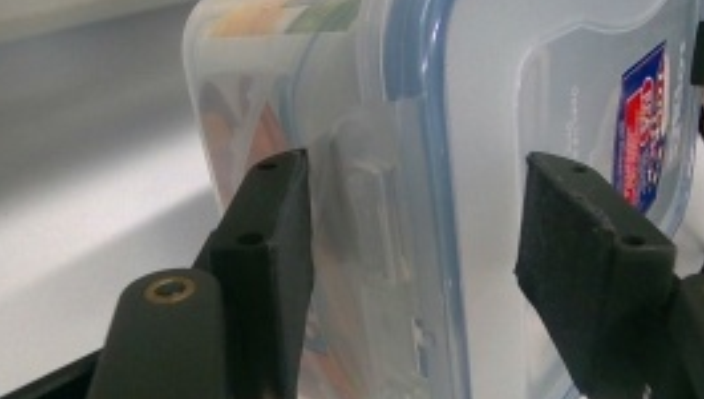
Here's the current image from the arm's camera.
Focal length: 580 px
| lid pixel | 535,65 |
